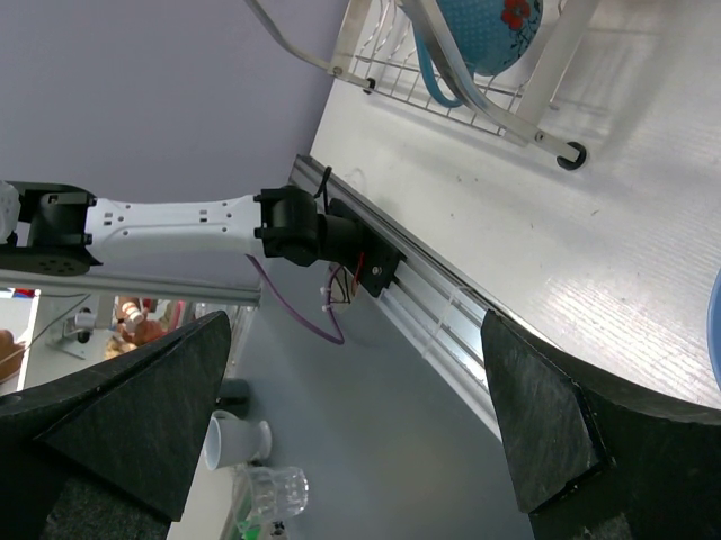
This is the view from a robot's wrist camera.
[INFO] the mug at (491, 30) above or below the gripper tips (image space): above
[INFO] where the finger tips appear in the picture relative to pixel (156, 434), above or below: above
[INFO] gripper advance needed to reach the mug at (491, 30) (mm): 290
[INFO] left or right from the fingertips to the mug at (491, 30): right
